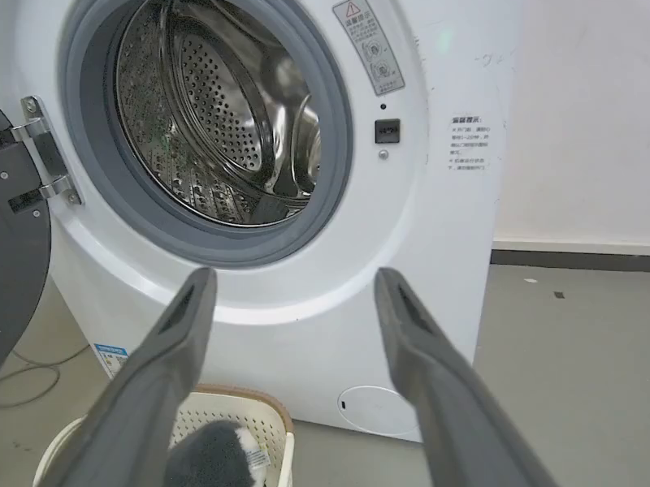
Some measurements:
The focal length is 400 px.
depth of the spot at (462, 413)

72 millimetres

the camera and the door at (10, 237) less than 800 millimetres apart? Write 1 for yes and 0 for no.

1

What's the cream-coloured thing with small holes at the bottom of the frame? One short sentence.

It's a basket with some fabric in it.

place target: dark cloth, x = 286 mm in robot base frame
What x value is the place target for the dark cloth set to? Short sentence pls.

The place target's x is 286 mm in the robot base frame.

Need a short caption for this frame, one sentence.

A gripper's two fingers reach toward an open front-loading washing machine.

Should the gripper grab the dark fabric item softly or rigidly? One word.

Softly

